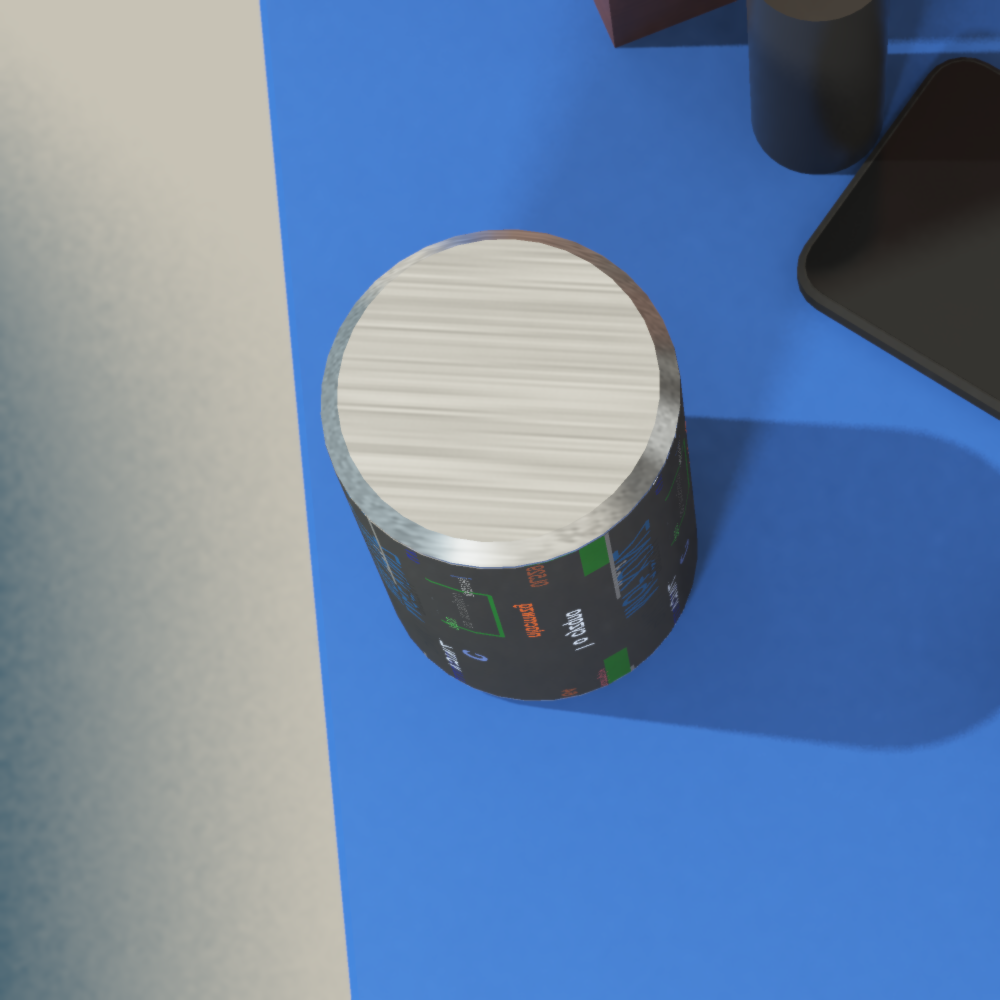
width of the can at x=517, y=460 in scene ... 7 cm
